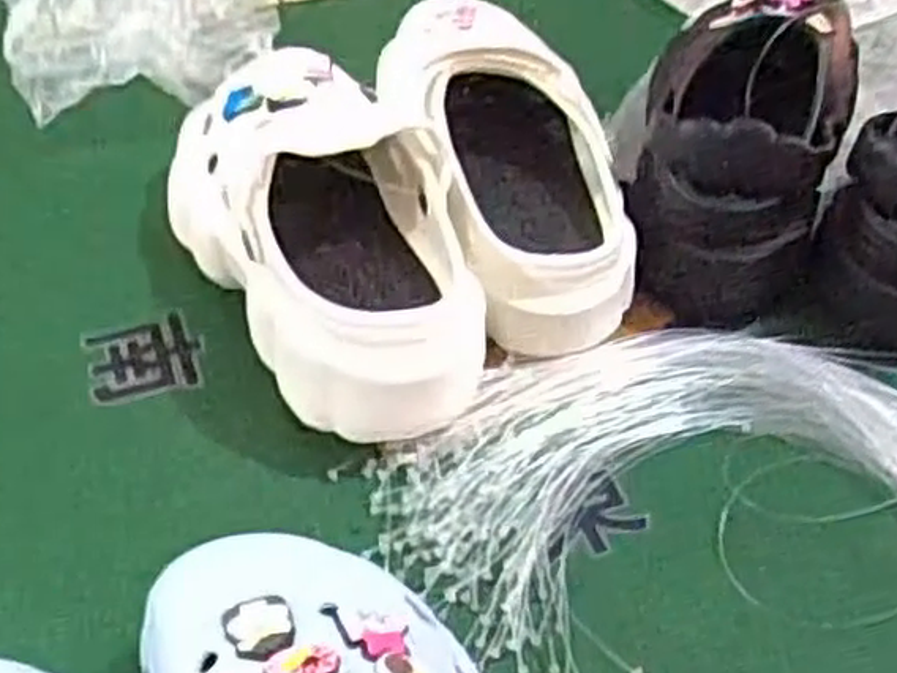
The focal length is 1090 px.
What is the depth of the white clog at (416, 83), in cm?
60.6
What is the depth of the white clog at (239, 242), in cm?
56.2
